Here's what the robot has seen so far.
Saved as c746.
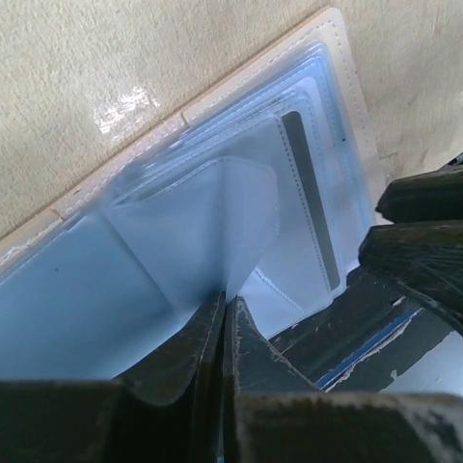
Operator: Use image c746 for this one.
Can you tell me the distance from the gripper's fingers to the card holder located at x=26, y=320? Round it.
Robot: Roughly 6 cm.
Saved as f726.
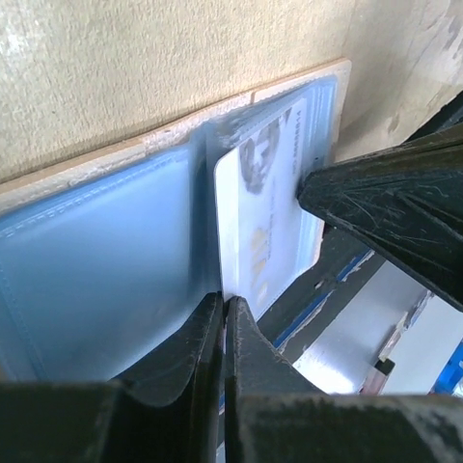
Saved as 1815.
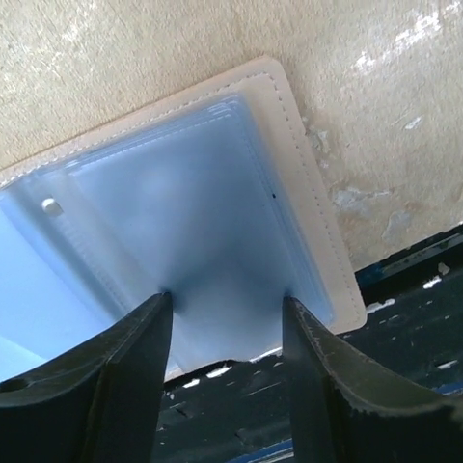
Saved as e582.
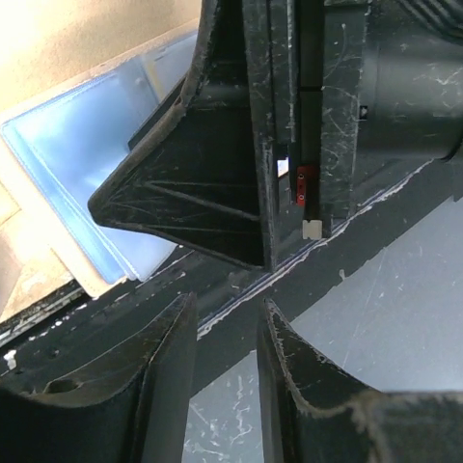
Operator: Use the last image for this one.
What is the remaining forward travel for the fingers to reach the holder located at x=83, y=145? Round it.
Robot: Roughly 8 cm.
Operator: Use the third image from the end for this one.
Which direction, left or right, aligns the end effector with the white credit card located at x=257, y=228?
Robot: Right.
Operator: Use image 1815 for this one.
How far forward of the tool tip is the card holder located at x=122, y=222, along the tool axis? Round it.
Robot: Roughly 1 cm.
